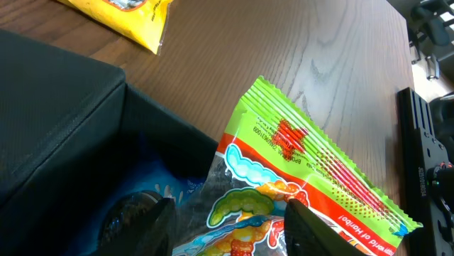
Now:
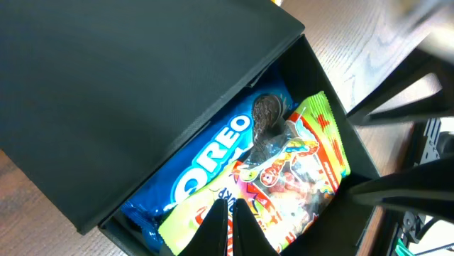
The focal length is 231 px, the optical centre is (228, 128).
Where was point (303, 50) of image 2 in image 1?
[153, 112]
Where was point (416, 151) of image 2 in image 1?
[414, 151]
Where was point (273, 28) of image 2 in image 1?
[68, 101]
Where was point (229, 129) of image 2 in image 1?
out of view
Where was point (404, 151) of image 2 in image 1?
[399, 154]
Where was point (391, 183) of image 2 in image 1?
moved
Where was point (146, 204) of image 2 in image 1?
out of view
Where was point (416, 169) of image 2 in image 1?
moved
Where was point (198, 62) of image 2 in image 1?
out of view
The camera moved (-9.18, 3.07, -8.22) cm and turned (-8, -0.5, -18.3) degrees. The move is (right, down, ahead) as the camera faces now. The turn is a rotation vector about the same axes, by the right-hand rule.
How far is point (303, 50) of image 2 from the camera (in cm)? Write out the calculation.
Match in image 1: (153, 112)
Lens distortion: small
With the camera's turn undone = (153, 112) rotated by (8, 0.5, 18.3) degrees = (167, 56)
Disparity in x = 167 - 303 = -136 px
Pixels from centre = 167 - 228 = -61 px
Depth = (focal length * move right - pixels from centre * move ahead) / disparity = (231 * (-9.18) - (-61) * (-8.22)) / (-136) = (-2120.58 - 501.42) / (-136) = -2622 / (-136) = 19.3 cm
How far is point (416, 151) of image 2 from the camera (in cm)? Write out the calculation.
Match in image 1: (414, 151)
Lens distortion: small
With the camera's turn undone = (414, 151) rotated by (8, 0.5, 18.3) degrees = (402, 176)
Disparity in y = 176 - 151 = 25 px
Pixels from centre = 176 - 128 = 48 px
Depth = (focal length * move down - pixels from centre * move ahead) / disparity = (231 * 3.07 - 48 * (-8.22)) / 25 = (709.17 - (-394.56)) / 25 = 1103.73 / 25 = 44.1 cm
